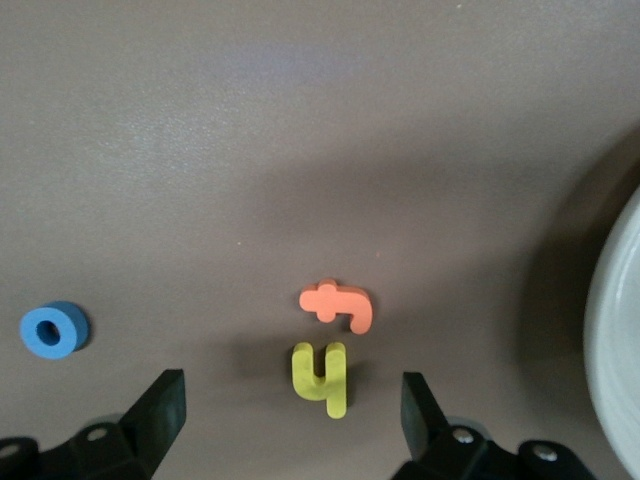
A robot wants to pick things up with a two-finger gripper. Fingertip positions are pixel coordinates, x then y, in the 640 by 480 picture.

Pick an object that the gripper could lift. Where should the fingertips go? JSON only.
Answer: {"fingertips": [[257, 258], [418, 343]]}

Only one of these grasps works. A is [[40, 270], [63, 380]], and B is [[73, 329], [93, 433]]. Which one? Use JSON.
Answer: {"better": "A", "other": "finger_hits_object"}

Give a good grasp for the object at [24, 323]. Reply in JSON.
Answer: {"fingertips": [[25, 284], [90, 369]]}

